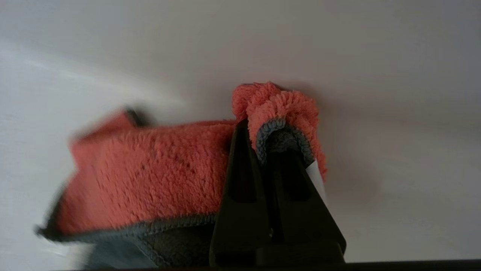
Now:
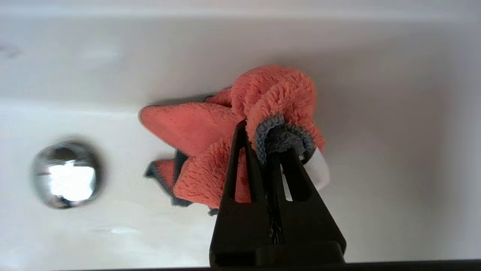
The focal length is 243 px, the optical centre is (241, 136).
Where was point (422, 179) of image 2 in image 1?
out of view
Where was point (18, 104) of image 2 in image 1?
[122, 84]
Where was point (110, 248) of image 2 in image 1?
out of view
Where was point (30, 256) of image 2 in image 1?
out of view
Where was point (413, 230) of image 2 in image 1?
out of view
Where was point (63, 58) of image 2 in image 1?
out of view
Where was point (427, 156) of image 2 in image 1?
out of view
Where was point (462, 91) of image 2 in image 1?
out of view
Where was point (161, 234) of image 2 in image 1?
out of view
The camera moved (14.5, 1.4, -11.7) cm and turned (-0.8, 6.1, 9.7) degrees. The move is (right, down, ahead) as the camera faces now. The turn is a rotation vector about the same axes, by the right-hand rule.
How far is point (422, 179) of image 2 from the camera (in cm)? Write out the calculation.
In image 1: out of view, so can't triangulate
Depth ≈ 16.6 cm
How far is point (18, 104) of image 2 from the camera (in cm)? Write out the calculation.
In image 1: (122, 84)
Lens distortion: small
Corrected for the turn = (122, 84) rotated by (0.8, -6.1, -9.7) degrees = (80, 102)
Shift in x = 80 - 18 = 62 px
Pixels from centre = 80 - 241 = -161 px
Depth = (focal length · move right - pixels from centre · move ahead) / shift = (243 · 14.5 - (-161) · (-11.7)) / 62 = (3523.5 - 1883.7) / 62 = 1639.8 / 62 = 26.4 cm
